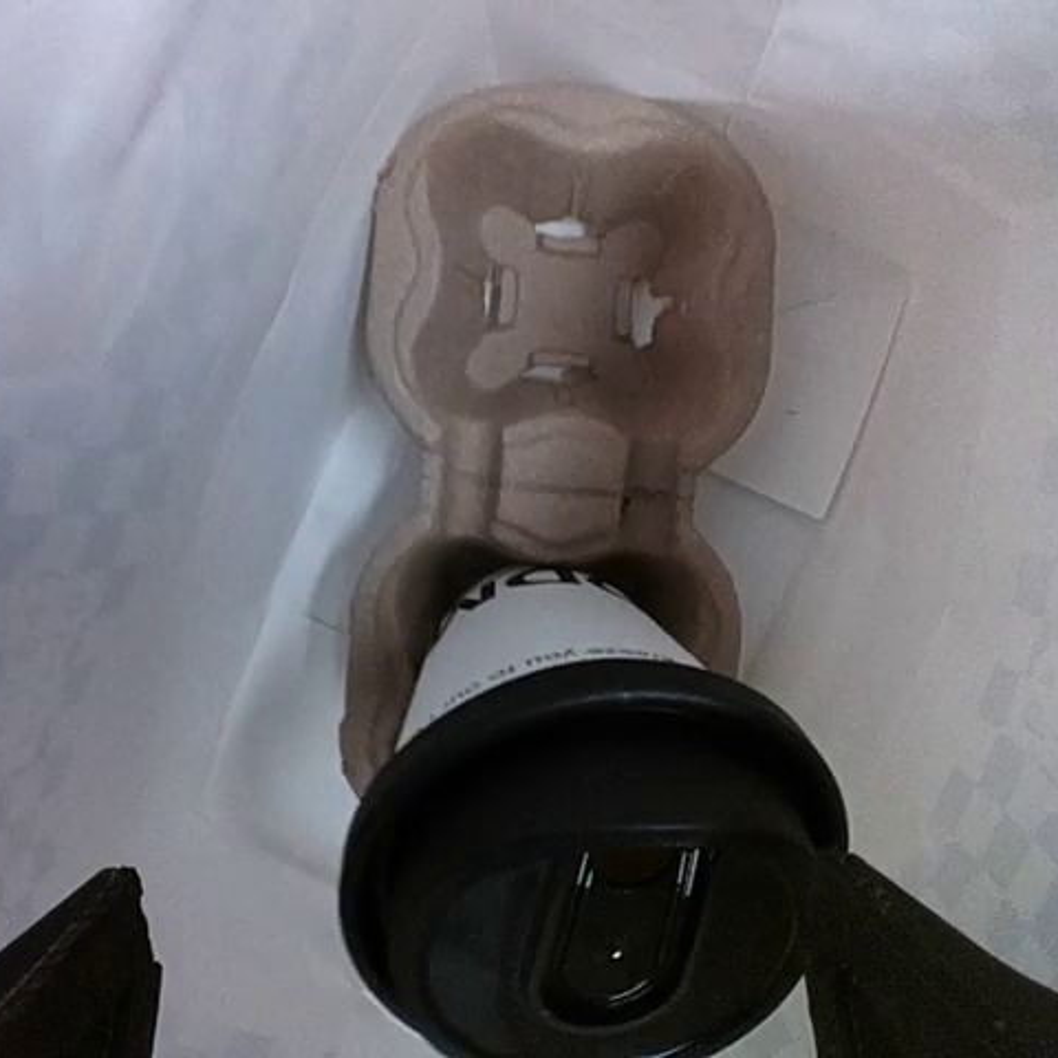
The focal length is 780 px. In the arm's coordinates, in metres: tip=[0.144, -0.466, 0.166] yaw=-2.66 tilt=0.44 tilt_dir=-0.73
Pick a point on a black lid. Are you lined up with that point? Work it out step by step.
Black lid: pixel (629, 926)
Spot straight below the gripper: (551, 667)
Error right in the picture ≈ 0.020 m
Error up in the picture ≈ -0.008 m
Picture right, in the arm's axes = (cos(yaw), sin(yaw)) = (cos(-2.66), sin(-2.66)) = (-0.886, -0.463)
Picture up, in the arm's axes = (-sin(yaw), cos(yaw)) = (0.463, -0.886)
Move = error right × picture right + error up × picture up = 0.020 × (-0.886, -0.463) + (-0.008) × (0.463, -0.886) = (-0.021, -0.002) m
Target = tip + move = (0.144, -0.466) + (-0.021, -0.002) = (0.123, -0.468) m
Length of the move = √((-0.021)² + (-0.002)²) = 0.021 m
Lined up (within 0.02 m)? 0.021 ≥ 0.02, so no
